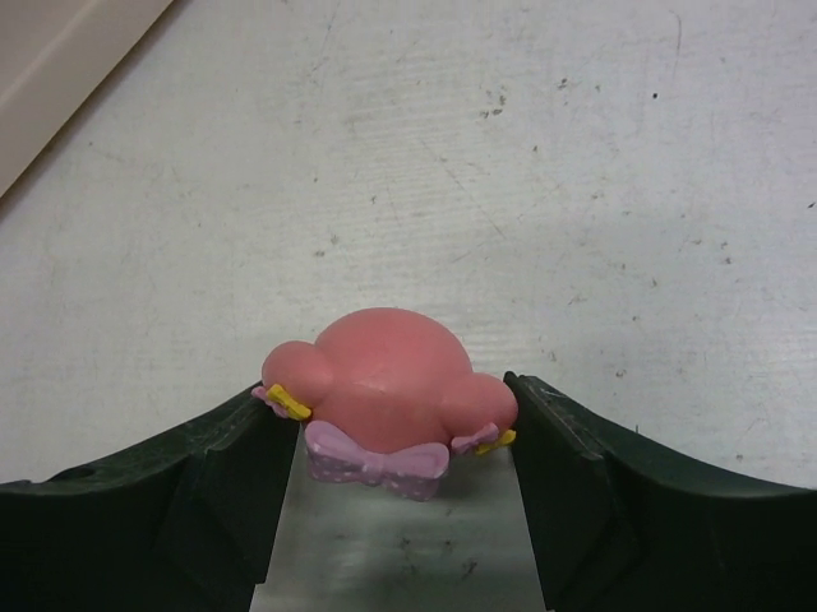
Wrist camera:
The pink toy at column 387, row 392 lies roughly 4 cm from the fingertips.
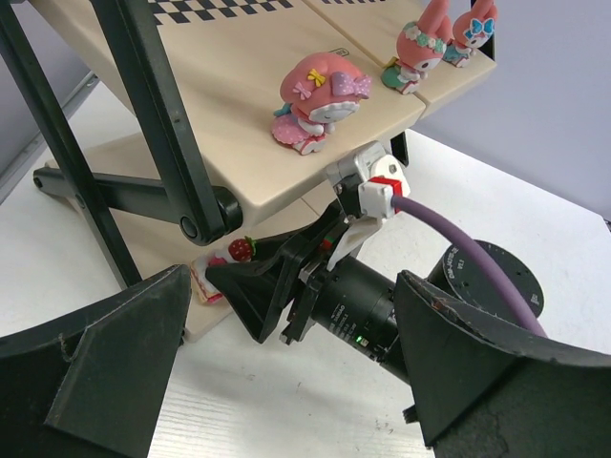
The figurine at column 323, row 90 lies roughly 11 cm from the fingertips.
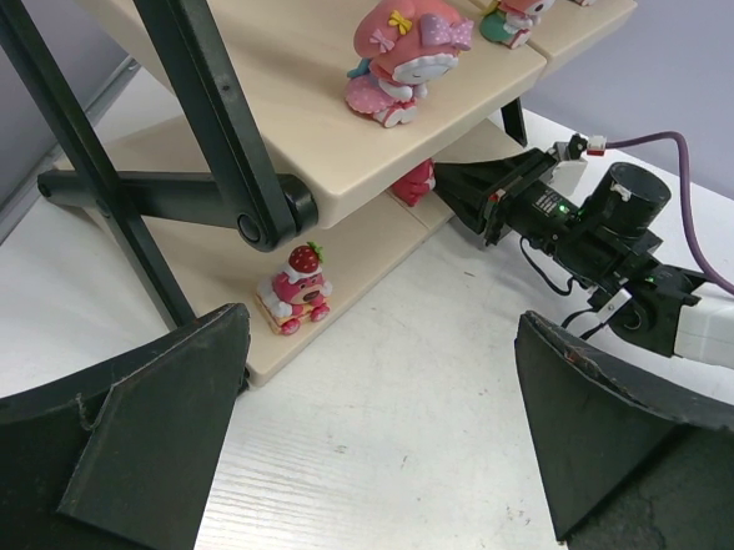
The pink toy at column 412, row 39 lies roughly 10 cm from the fingertips.
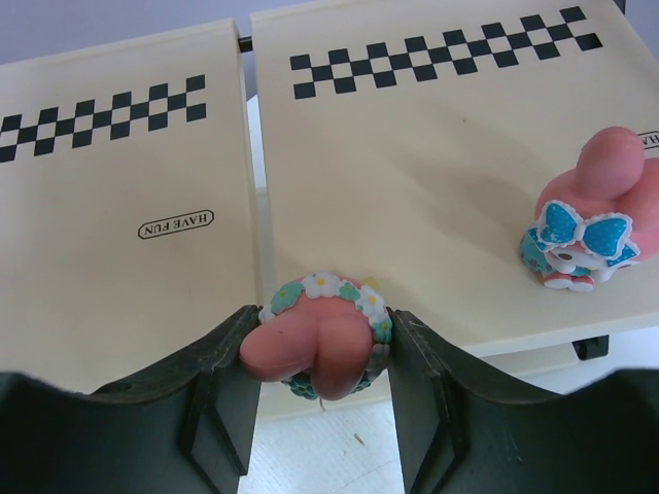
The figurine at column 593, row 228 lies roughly 10 cm from the fingertips.
